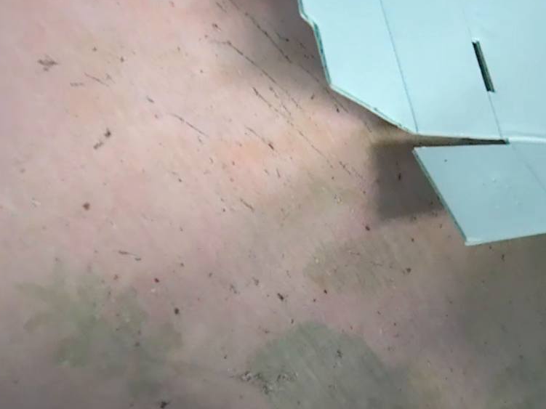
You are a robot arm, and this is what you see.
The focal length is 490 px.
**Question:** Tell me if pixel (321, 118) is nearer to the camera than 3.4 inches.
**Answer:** no

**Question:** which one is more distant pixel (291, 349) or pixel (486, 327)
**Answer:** pixel (486, 327)

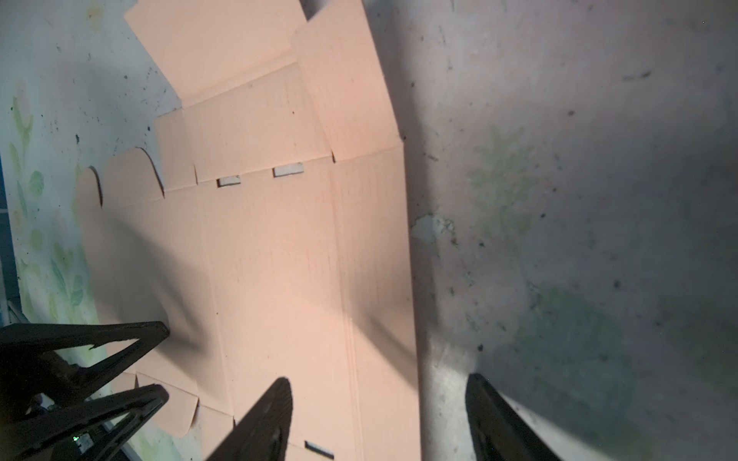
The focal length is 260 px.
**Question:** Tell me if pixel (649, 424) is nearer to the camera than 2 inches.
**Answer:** no

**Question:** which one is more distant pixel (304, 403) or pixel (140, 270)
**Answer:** pixel (140, 270)

